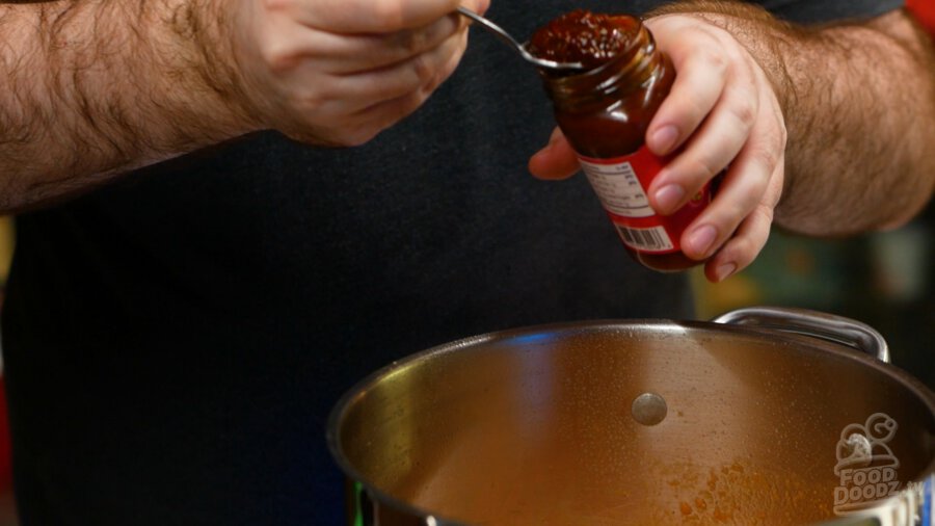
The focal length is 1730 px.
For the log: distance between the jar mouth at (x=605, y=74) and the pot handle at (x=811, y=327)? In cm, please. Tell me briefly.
Best guess: 17.0 cm.
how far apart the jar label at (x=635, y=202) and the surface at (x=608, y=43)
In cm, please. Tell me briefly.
Around 6.9 cm, point to point.
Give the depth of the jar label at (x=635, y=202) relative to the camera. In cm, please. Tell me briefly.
It's 72.9 cm away.
